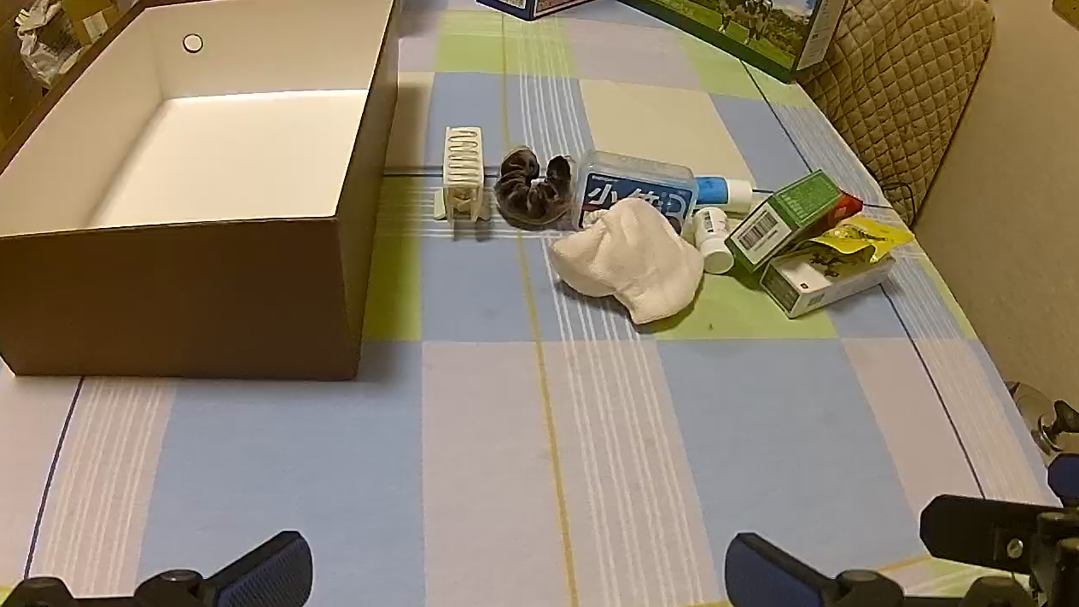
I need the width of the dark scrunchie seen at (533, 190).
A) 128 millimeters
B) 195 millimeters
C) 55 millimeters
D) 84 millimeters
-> C
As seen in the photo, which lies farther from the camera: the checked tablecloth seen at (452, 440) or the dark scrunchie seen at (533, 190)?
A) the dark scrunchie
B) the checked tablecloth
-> A
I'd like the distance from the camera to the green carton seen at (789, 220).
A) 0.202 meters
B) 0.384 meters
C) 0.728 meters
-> B
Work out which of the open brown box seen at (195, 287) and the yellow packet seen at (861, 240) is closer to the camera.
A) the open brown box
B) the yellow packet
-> A
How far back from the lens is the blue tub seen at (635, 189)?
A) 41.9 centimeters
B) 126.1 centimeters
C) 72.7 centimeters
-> A
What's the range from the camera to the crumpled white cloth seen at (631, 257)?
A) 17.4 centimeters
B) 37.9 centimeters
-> B
